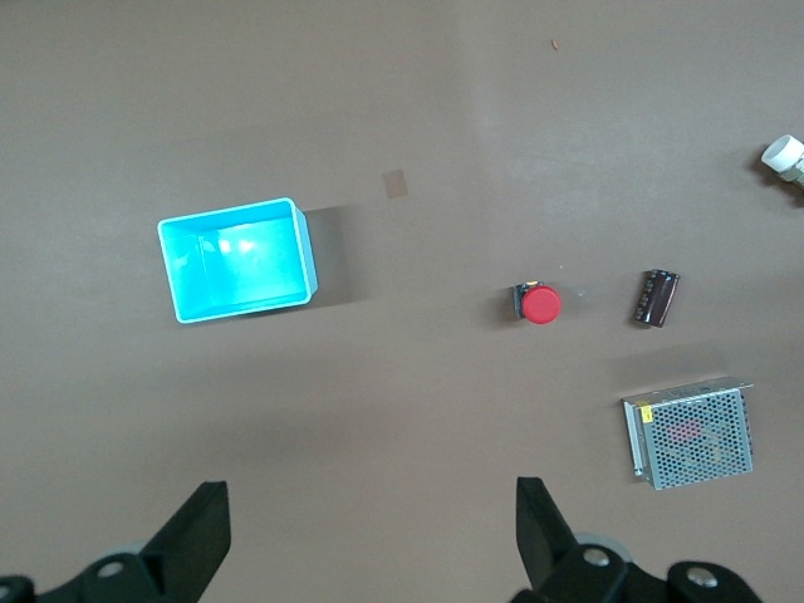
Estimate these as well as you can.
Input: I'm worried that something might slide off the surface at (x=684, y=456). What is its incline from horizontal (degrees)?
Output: roughly 1°
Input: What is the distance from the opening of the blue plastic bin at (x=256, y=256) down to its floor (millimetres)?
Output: roughly 67 millimeters
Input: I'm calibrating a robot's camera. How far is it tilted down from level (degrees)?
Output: roughly 84°
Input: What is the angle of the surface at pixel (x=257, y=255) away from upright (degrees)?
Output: roughly 89°
